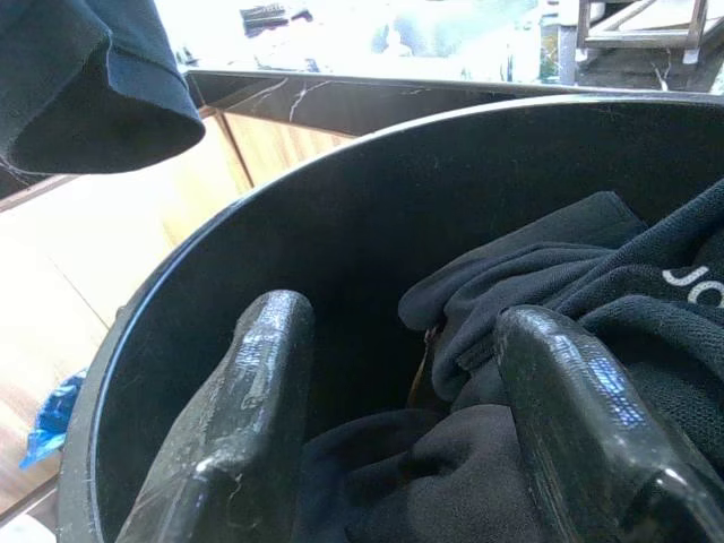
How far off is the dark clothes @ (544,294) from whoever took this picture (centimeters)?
about 19.4 centimeters
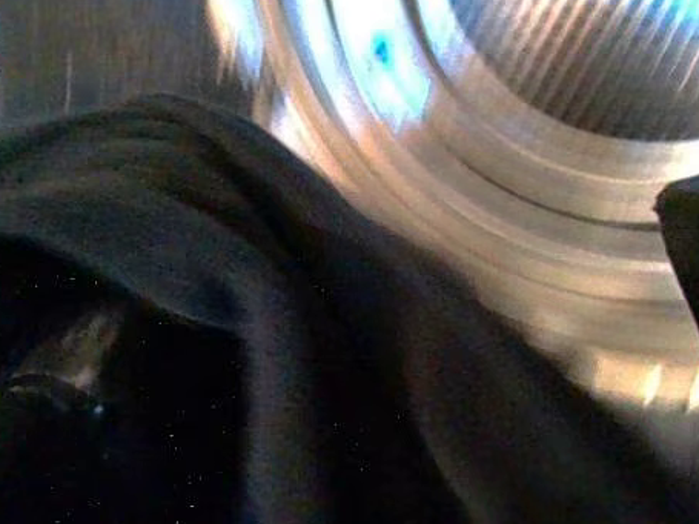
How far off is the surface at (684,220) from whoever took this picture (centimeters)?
about 8.7 centimeters
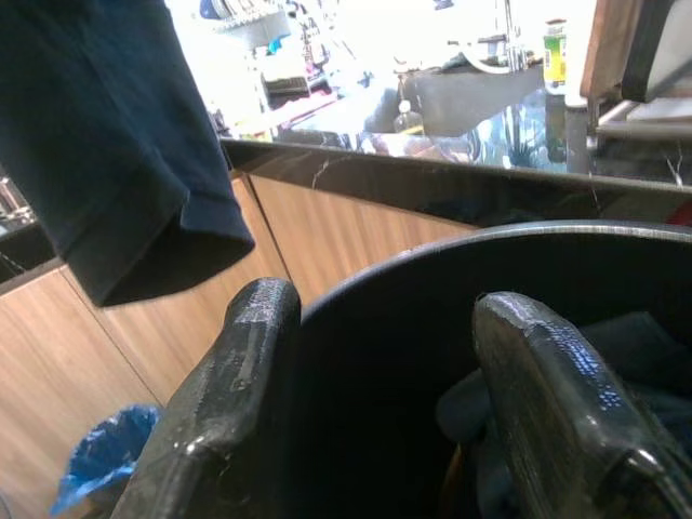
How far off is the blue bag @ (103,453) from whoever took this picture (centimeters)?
about 107.3 centimeters
